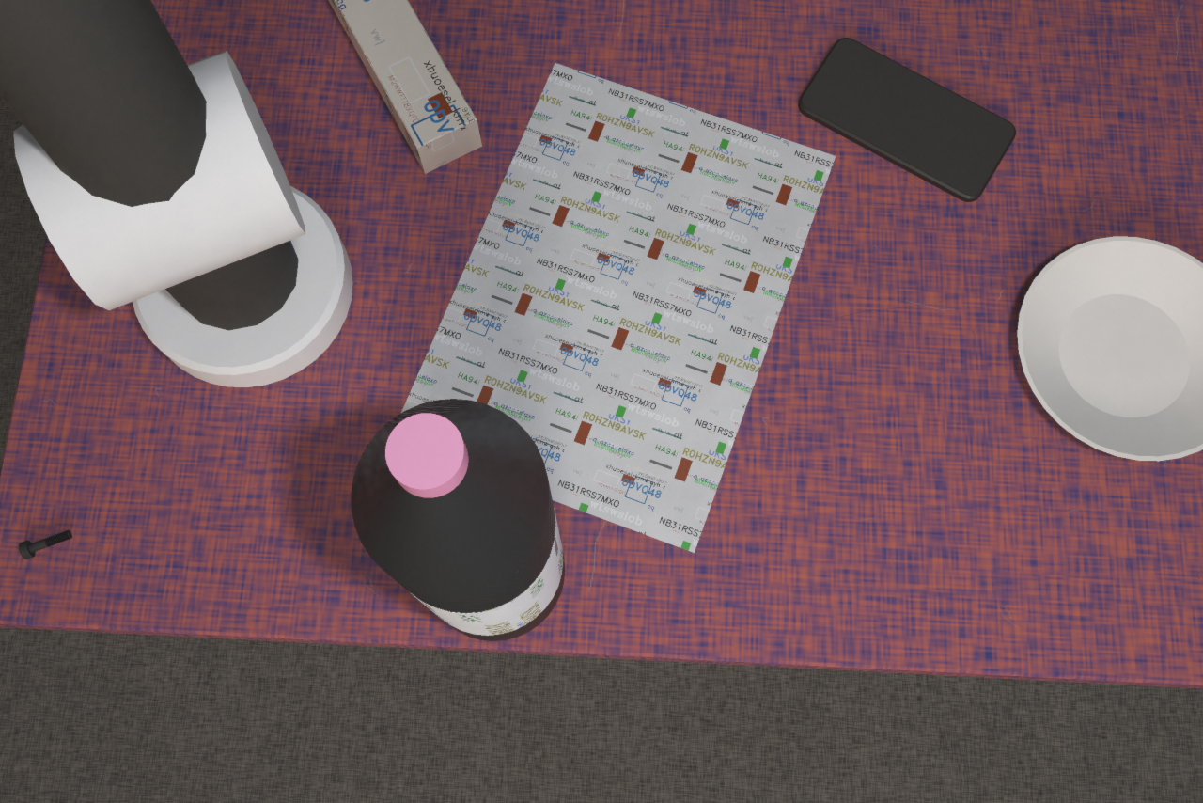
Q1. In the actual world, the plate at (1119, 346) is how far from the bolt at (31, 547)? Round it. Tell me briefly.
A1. About 71 cm.

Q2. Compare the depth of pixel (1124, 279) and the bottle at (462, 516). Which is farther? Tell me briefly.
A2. That would be pixel (1124, 279).

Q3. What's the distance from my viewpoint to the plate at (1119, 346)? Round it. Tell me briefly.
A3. Close to 79 cm.

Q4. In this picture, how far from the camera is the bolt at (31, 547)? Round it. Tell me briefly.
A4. It's 75 cm away.

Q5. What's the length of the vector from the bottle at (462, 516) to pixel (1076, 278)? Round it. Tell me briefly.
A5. About 50 cm apart.

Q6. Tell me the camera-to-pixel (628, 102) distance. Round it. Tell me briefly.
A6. Looks like 85 cm.

